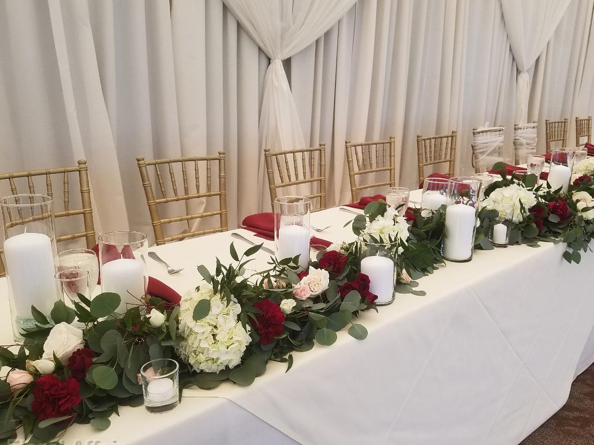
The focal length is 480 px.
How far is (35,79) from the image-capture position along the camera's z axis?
2.03 metres

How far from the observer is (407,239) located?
1.08 m

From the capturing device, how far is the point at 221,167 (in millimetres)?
1980

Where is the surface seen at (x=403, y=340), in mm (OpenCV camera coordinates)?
(212, 235, 948)

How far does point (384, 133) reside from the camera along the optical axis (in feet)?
11.4

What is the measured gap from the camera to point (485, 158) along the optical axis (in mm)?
3071

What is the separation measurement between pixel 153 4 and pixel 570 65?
4563mm

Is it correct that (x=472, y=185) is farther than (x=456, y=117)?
No

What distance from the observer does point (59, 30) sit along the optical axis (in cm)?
198

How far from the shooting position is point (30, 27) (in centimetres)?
198

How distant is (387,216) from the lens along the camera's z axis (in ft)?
3.39

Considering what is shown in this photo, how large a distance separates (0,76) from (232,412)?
1912 millimetres

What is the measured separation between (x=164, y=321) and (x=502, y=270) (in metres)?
0.83

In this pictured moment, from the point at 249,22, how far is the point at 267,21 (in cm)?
10

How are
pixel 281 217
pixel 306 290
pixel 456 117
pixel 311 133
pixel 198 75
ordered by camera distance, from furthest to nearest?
1. pixel 456 117
2. pixel 311 133
3. pixel 198 75
4. pixel 281 217
5. pixel 306 290

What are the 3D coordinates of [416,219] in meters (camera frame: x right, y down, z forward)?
(0.32, -0.01, 1.27)

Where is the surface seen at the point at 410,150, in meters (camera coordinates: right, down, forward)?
(0.86, -0.55, 3.61)

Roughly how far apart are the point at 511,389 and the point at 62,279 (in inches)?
45.0

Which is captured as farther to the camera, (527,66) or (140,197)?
(527,66)

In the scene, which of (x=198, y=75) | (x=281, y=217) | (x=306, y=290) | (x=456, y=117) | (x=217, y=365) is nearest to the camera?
(x=217, y=365)

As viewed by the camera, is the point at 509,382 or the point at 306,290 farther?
the point at 509,382

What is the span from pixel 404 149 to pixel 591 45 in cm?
318

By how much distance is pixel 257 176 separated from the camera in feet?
9.14
